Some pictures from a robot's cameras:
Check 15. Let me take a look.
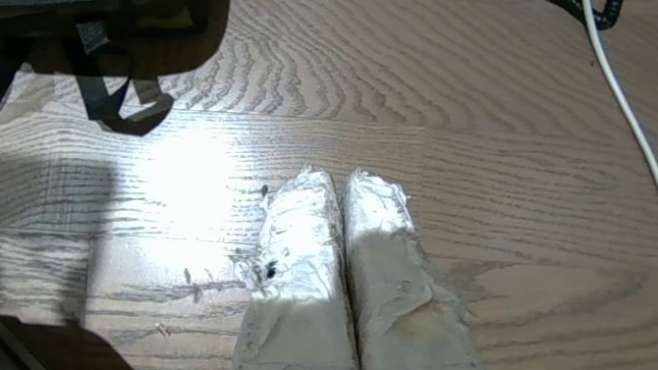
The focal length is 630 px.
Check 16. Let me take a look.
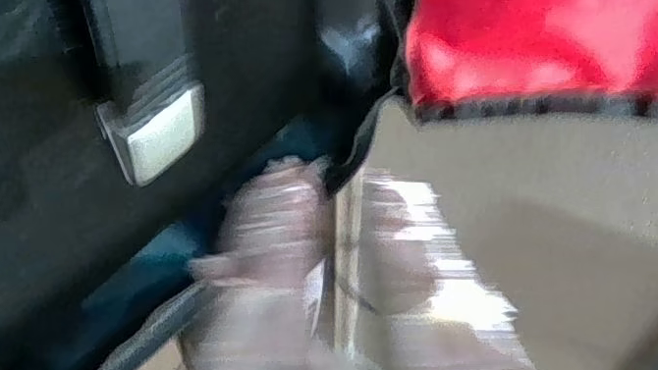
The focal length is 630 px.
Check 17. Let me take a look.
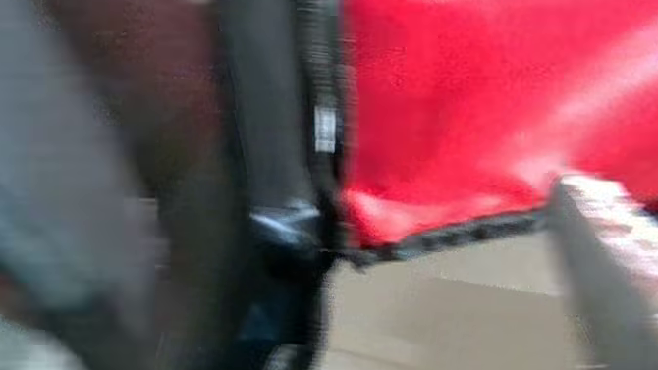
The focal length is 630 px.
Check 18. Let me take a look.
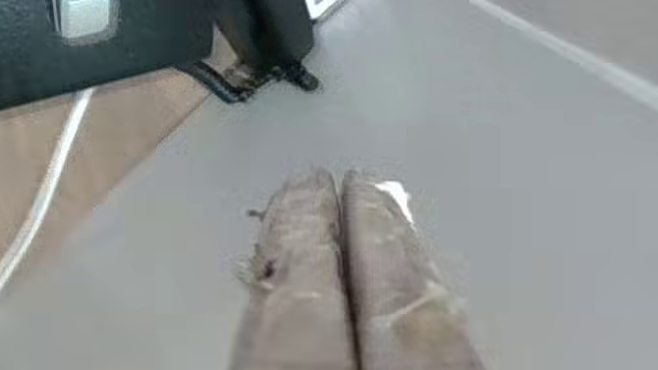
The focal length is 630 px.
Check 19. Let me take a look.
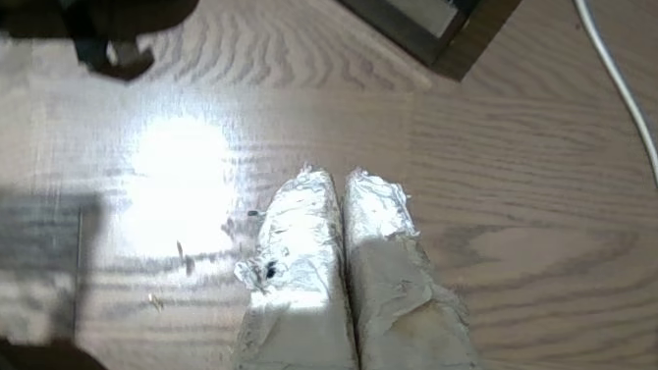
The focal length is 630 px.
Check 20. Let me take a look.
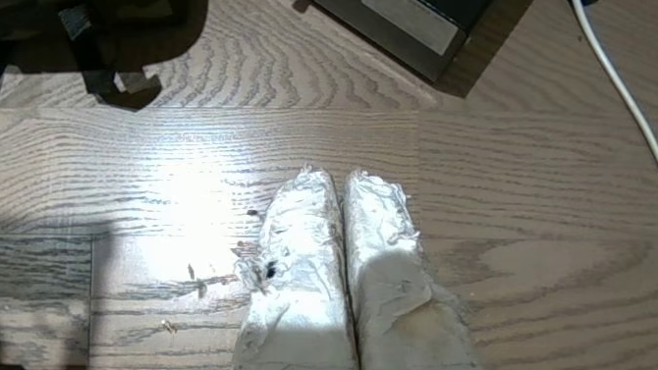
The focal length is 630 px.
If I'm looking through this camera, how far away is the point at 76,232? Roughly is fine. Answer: Approximately 62 cm.
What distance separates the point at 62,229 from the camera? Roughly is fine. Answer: 62 cm from the camera.
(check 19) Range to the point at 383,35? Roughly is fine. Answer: Somewhere near 66 cm.
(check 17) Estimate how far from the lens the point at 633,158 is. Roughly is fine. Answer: It's about 27 cm away.
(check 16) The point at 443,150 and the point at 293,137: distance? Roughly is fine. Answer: I get 23 cm.
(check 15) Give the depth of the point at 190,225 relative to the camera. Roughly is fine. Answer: It's roughly 62 cm from the lens.
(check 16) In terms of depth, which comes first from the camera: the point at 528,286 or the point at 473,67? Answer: The point at 473,67 is in front.
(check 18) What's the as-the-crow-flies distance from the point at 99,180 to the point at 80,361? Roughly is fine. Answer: Around 16 cm.
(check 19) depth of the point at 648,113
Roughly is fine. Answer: Roughly 67 cm.
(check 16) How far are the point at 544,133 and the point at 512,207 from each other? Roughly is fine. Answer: The distance is about 7 cm.
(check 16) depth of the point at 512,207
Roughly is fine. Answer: 46 cm from the camera.
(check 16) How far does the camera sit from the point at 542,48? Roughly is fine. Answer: Close to 29 cm.
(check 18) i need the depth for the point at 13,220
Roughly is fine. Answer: Maybe 52 cm.
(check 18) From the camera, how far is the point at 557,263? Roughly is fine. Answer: Roughly 43 cm.
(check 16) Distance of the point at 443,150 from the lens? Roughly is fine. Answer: That's 47 cm.
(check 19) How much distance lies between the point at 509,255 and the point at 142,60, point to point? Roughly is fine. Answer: They're about 42 cm apart.
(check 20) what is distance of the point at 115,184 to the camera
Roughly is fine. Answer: It's 63 cm away.
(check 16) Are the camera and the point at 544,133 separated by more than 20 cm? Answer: Yes
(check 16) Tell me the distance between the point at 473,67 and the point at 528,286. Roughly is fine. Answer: Roughly 26 cm in a straight line.
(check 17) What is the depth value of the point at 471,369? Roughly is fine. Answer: I'd say 50 cm.
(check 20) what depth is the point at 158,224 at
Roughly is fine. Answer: 62 cm from the camera.
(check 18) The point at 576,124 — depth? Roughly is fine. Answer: 48 cm, roughly.
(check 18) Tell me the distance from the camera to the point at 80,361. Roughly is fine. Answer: About 52 cm from the camera.
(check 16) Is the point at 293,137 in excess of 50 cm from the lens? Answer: No
